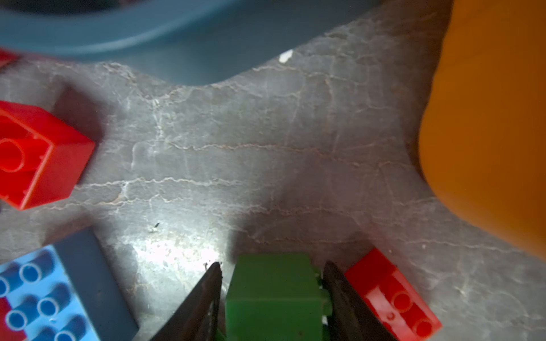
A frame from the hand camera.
- the spot at pixel (113, 147) / the blue plate brick at (44, 298) distance (centimetres): 7
- the spot at pixel (181, 307) to the spot at pixel (243, 302) dist (centimetres): 2
- the spot at pixel (113, 147) range from camera (centimetres): 10
- the spot at pixel (243, 302) range from camera (centimetres): 7
- the blue plate brick at (44, 298) depth from viewpoint (centimetres): 8
- the green brick at (273, 295) distance from lens (centimetres): 8
- nearer item, the spot at pixel (181, 307) vs the spot at pixel (366, 299): spot at pixel (181, 307)
- the red brick at (392, 295) z-depth (centimetres): 9
